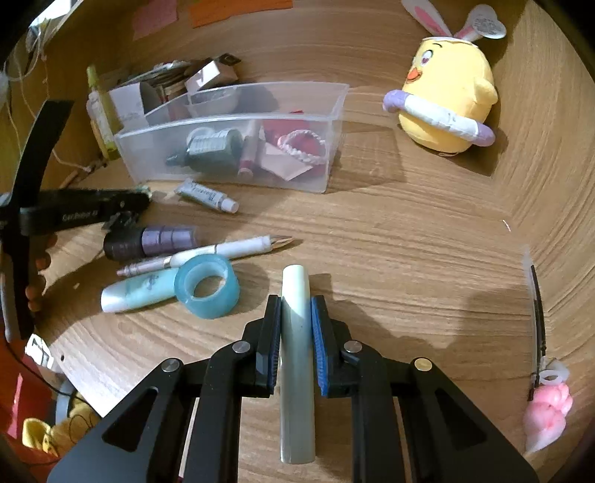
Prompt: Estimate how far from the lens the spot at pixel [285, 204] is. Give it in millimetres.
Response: 196

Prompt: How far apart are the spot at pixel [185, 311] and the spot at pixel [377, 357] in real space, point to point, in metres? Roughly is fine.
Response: 0.12

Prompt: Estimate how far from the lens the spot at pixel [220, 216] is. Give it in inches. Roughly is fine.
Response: 8

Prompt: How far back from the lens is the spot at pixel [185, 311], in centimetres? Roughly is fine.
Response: 13

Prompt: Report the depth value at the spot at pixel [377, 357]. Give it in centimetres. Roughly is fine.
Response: 7

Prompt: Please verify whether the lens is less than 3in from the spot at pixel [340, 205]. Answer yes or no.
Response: no

